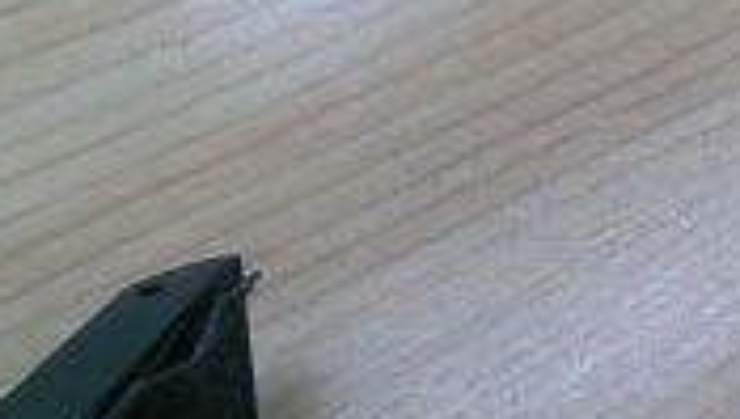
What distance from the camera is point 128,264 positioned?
123 mm

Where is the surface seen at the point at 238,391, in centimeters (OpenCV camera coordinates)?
(-1.2, 1.7, 8.8)

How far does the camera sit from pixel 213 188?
5.00 inches

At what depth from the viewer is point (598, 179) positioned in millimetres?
119

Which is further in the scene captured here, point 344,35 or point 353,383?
point 344,35

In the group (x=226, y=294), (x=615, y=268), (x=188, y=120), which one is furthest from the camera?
(x=188, y=120)

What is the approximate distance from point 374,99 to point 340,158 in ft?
0.035

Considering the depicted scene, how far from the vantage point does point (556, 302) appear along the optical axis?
0.111 metres

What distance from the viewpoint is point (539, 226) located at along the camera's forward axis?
117 mm

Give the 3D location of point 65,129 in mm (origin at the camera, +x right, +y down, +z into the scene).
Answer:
(-41, -11, 135)

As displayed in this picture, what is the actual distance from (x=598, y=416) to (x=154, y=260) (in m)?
0.059

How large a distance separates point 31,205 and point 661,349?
0.276ft

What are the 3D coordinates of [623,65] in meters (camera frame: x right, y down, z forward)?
(0.036, -0.020, 0.128)

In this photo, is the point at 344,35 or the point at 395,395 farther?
the point at 344,35

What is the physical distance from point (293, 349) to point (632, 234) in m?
0.045

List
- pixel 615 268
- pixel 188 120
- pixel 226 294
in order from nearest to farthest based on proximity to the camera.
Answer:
pixel 226 294
pixel 615 268
pixel 188 120

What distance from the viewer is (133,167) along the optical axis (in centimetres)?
13.0

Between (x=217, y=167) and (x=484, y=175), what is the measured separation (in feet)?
0.117

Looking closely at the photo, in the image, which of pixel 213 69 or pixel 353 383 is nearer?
pixel 353 383

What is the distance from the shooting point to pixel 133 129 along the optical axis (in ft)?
0.439

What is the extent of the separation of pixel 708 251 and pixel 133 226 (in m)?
0.074

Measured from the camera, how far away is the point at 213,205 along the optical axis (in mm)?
125

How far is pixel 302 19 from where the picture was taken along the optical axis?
0.140 meters
